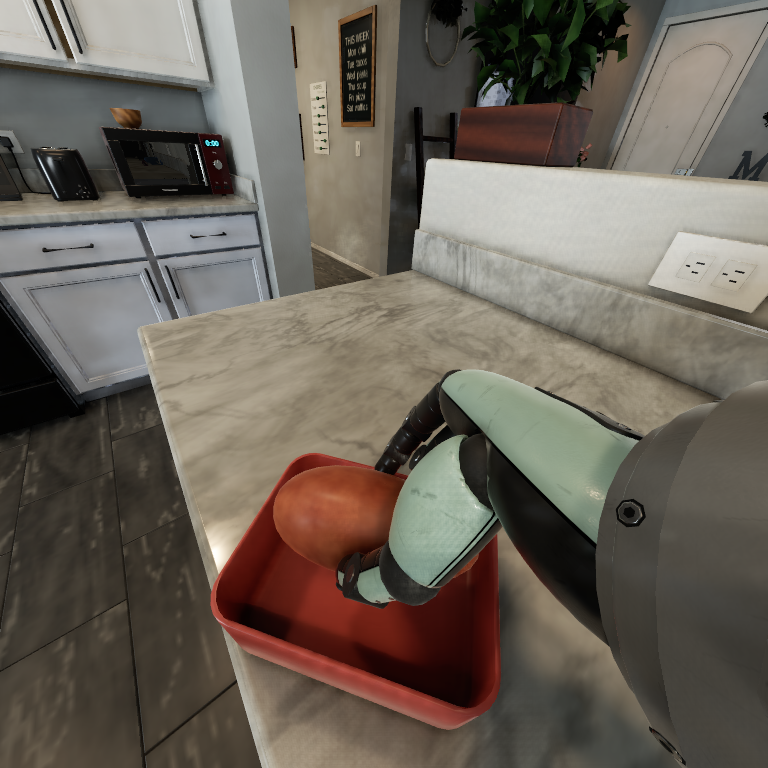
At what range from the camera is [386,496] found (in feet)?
0.520

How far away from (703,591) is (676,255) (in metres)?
0.585

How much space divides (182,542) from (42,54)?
1941mm

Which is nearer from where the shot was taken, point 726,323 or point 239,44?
point 726,323

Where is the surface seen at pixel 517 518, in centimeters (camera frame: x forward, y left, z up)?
(6.6, -2.8, -2.9)

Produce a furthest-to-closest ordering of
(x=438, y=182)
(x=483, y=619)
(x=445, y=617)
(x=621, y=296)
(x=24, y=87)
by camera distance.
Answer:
1. (x=24, y=87)
2. (x=438, y=182)
3. (x=621, y=296)
4. (x=445, y=617)
5. (x=483, y=619)

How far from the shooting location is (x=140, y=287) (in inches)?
59.03

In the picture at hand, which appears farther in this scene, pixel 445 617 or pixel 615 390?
pixel 615 390

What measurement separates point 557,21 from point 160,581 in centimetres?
169.9

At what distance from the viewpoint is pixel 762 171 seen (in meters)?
3.509

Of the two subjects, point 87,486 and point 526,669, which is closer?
point 526,669

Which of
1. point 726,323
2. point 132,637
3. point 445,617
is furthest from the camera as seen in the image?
point 132,637

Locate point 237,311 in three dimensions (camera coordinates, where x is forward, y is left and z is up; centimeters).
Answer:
(58.7, 28.0, 13.9)

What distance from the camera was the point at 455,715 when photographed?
0.140m

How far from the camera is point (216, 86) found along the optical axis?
1.516 metres

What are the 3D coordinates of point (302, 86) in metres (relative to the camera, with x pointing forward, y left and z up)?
(3.323, 0.881, 3.216)

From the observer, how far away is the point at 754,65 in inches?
130.74

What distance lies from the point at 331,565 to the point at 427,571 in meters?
0.086

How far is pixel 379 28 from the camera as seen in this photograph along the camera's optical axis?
2338 mm

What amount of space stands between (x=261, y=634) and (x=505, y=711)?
0.152 m

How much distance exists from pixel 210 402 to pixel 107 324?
161.5 centimetres

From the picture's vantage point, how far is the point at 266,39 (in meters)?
1.254

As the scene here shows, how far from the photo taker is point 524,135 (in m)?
0.582
